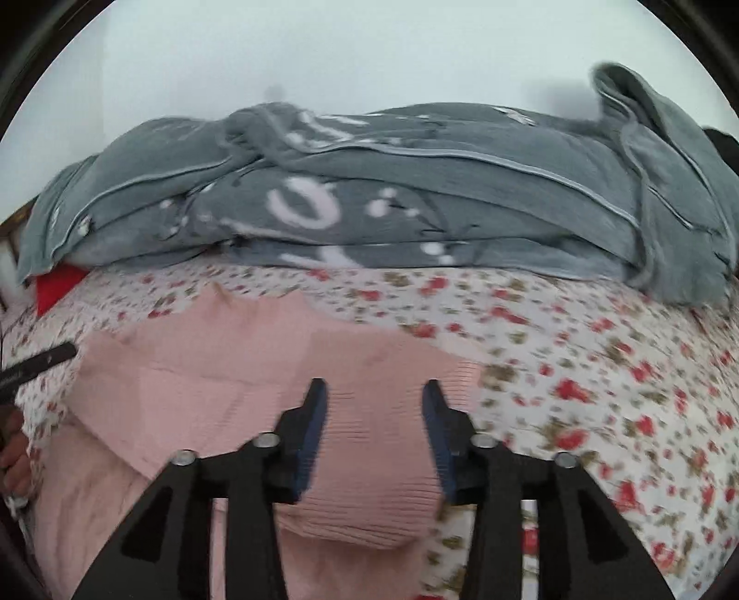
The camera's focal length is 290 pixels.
| the spot at pixel <515, 228> depth (from camera) | 292 mm |
| the spot at pixel <490, 431> depth (from camera) | 162 mm |
| the spot at pixel <425, 94> depth (from camera) | 470 mm |
| the spot at pixel <327, 128> depth (from camera) | 405 mm |
| the spot at pixel <545, 159> depth (from camera) | 249 mm |
